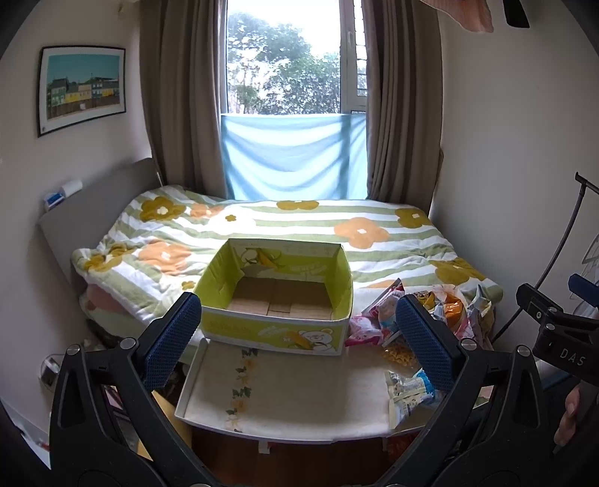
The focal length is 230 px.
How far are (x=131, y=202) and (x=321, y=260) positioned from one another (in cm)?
143.4

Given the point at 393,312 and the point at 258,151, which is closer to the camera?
the point at 393,312

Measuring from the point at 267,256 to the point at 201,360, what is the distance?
328mm

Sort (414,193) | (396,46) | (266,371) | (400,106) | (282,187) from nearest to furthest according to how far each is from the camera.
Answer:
(266,371), (396,46), (400,106), (414,193), (282,187)

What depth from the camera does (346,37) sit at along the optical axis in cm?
110.4

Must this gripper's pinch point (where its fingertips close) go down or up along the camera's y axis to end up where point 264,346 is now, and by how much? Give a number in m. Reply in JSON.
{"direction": "down", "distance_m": 0.203}

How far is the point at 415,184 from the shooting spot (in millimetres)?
1529

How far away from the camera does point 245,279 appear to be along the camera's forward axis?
0.666 m

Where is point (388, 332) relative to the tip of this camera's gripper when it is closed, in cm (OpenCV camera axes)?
(18.5, 17.5, 28.8)

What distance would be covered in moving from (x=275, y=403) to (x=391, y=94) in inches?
60.91

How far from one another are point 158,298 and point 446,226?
5.609 ft

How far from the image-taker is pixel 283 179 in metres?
1.779

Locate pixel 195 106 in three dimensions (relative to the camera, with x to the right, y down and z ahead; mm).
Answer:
(-730, -885, 1332)

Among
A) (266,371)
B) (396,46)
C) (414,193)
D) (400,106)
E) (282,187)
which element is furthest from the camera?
(282,187)

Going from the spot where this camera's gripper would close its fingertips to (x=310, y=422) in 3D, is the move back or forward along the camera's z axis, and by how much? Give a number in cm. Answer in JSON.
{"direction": "forward", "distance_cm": 17.9}

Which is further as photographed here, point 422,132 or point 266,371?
point 422,132

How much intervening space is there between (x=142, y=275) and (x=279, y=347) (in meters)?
0.734

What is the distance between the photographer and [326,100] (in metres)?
1.462

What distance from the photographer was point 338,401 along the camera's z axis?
34.5 cm

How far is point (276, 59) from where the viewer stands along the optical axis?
4.267 feet

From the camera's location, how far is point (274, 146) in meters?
1.651

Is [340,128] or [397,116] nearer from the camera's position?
[397,116]

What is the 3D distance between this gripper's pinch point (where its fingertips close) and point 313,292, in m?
0.504

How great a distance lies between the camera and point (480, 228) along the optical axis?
949mm

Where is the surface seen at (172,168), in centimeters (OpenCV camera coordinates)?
(-101.7, -51.1, 159.2)

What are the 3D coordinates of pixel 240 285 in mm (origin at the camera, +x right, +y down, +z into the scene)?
(-171, 156, 647)

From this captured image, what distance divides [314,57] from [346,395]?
5.917 feet
